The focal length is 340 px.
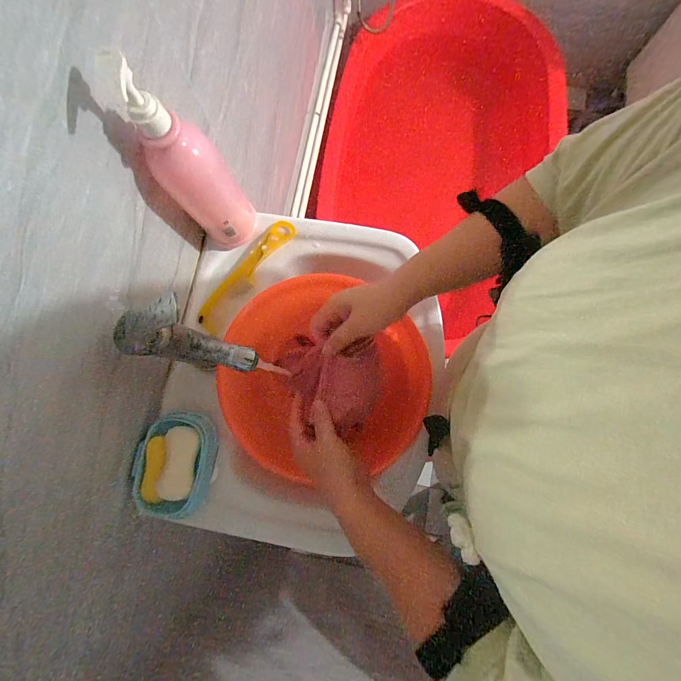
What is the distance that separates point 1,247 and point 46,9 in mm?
186

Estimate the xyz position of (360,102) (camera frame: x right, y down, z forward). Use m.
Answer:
(0.076, -0.927, 1.342)

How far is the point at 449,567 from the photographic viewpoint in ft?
1.053

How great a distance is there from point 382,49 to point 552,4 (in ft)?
2.521

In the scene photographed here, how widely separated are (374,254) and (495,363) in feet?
1.036

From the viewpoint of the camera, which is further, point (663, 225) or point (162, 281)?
point (162, 281)

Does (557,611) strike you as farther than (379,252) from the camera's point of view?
No

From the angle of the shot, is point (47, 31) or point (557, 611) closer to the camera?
point (557, 611)

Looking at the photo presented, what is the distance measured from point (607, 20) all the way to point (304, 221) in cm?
171.7

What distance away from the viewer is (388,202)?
160.1cm

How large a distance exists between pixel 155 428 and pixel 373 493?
300mm

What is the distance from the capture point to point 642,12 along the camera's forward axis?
130.6cm

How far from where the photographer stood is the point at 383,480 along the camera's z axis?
1.311 ft

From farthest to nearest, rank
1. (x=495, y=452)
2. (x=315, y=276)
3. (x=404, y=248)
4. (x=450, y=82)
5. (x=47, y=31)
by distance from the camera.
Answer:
(x=450, y=82), (x=404, y=248), (x=315, y=276), (x=47, y=31), (x=495, y=452)

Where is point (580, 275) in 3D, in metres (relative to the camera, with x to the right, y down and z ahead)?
(0.152, -0.041, 0.218)

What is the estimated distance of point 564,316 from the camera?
0.218 meters

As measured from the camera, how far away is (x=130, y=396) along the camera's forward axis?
1.482ft

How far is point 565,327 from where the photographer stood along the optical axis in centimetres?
21.6

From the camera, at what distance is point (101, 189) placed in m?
0.345

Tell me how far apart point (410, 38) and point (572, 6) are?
27.88 inches

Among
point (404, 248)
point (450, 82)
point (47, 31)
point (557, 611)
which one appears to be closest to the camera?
point (557, 611)

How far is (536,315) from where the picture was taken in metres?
0.238

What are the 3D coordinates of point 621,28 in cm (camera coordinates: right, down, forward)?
(111.4, -123.6, 136.6)
